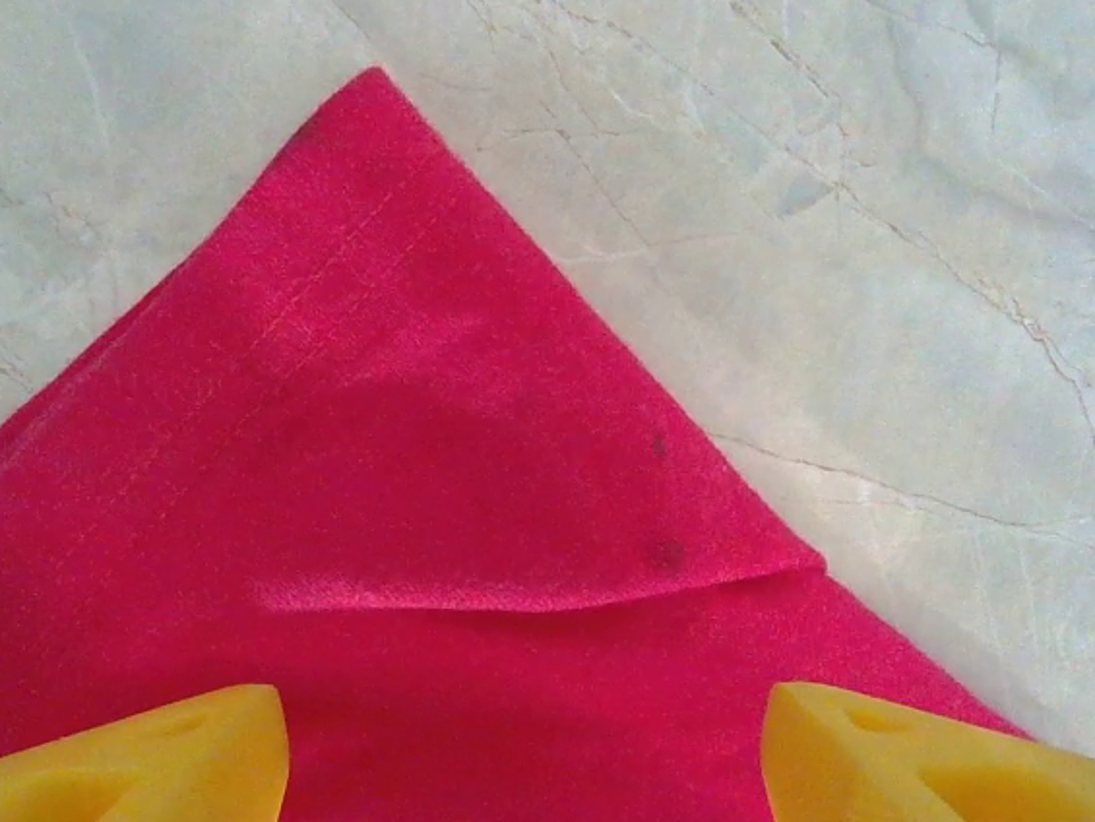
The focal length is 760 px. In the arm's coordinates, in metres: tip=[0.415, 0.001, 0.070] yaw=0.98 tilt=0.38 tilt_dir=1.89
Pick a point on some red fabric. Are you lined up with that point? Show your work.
Red fabric: pixel (359, 472)
Going straight down, the gripper lands at: (465, 605)
Error right in the picture: about -0.018 m
Error up in the picture: about 0.024 m
Picture right, in the arm's axes = (cos(yaw), sin(yaw)) = (cos(0.98), sin(0.98)) = (0.557, 0.830)
Picture up, in the arm's axes = (-sin(yaw), cos(yaw)) = (-0.830, 0.557)
Move = error right * picture right + error up * picture up = -0.018 * (0.557, 0.830) + 0.024 * (-0.830, 0.557) = (-0.030, -0.002) m
Goal = tip + move = (0.415, 0.001) + (-0.030, -0.002) = (0.385, -0.001) m
Distance to move = sqrt((-0.030)^2 + (-0.002)^2) = 0.030 m
Lined up (within 0.02 m)? 0.030 >= 0.02, so no
